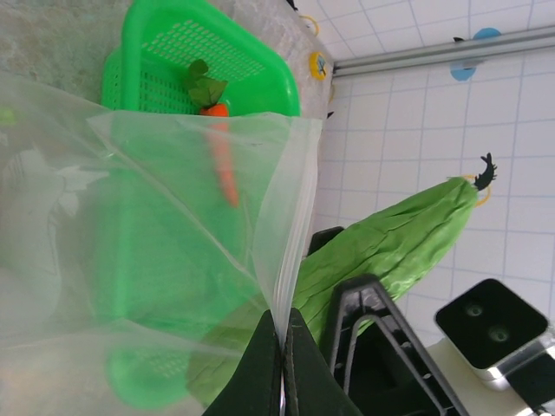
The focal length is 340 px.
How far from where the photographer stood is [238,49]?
38.4 centimetres

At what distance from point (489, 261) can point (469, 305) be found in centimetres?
55.9

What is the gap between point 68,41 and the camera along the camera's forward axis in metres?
0.307

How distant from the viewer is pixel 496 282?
18.0 cm

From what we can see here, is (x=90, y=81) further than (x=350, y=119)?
No

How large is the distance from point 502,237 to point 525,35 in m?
0.383

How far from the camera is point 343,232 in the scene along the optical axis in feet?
0.464

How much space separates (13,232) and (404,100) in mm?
753

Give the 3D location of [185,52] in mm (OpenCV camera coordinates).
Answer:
(-100, -173, 371)

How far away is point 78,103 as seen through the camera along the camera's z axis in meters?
0.307

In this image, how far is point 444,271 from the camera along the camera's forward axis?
2.236ft

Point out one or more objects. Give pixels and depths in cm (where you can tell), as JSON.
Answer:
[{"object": "vegetable", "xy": [391, 243], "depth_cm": 12.6}, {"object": "zipper strip", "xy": [290, 252]}, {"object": "carrot", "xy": [224, 169]}]

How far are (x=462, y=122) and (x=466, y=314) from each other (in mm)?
639

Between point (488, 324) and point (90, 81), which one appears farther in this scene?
point (90, 81)

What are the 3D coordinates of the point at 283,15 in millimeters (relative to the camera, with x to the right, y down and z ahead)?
(12, -344, 596)

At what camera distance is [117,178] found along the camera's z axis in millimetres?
313

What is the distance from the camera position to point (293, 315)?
0.283 ft
